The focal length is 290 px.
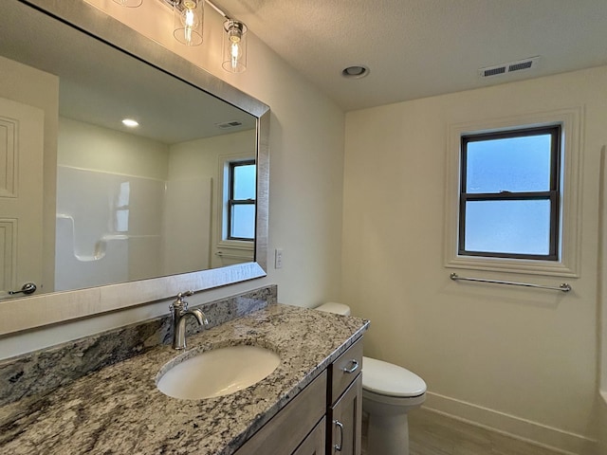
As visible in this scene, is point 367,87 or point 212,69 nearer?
point 212,69

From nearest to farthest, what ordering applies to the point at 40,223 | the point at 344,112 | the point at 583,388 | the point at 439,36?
the point at 40,223, the point at 439,36, the point at 583,388, the point at 344,112

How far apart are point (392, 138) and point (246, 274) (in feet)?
5.28

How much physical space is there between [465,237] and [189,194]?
1947mm

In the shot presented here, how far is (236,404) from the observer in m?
0.73

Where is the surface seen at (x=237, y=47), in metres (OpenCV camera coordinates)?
(-0.29, -0.78, 1.27)

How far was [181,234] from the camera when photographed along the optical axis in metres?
1.21

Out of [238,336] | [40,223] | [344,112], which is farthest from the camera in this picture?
[344,112]

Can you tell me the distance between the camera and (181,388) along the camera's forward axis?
37.7 inches

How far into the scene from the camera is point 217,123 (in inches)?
52.7

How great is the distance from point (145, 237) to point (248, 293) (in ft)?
1.91

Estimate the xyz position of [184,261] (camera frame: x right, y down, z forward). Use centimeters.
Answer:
(-49, 14, 120)

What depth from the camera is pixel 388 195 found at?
2342 millimetres

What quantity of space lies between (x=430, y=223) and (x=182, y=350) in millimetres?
1853

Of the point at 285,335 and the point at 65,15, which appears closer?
the point at 65,15

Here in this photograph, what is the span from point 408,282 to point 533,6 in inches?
67.8

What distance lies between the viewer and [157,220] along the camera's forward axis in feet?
3.68

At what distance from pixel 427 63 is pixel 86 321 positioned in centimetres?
206

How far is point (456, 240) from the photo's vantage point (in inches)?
83.0

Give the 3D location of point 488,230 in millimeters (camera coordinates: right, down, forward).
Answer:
(1336, 24, 2111)

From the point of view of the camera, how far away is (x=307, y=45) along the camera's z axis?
1.60m

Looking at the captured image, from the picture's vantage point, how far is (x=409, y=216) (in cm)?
226

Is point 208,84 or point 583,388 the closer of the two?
point 208,84
